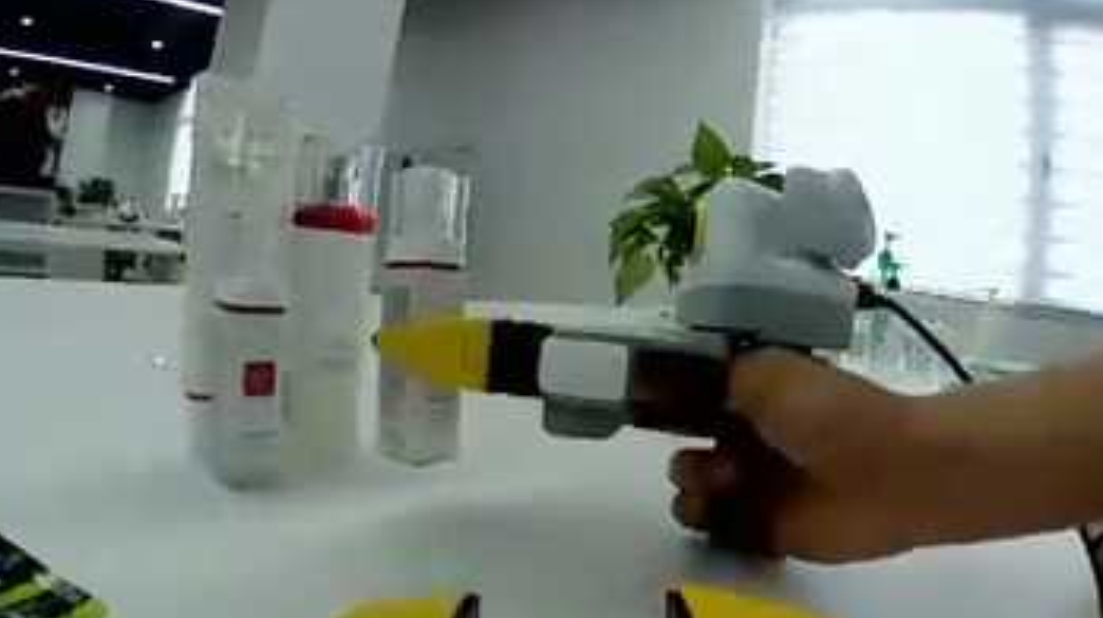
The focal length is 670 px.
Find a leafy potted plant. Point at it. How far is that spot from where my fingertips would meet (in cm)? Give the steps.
Where the fingertips would meet: at (549, 544), depth: about 12.4 cm
Leafy potted plant: at (654, 226), depth: about 115.9 cm
Forward = object depth - fingertip depth = 115.9 - 12.4 = 103.5 cm
Right of the fingertips: about 16.3 cm
Down from the fingertips: about -15.3 cm
Straight-line distance = sqrt(forward^2 + right^2 + down^2) = sqrt(103.5^2 + 16.3^2 + (-15.3)^2) = 105.9 cm
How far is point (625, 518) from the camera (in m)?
0.297
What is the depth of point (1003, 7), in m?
1.924
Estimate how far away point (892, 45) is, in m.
2.204
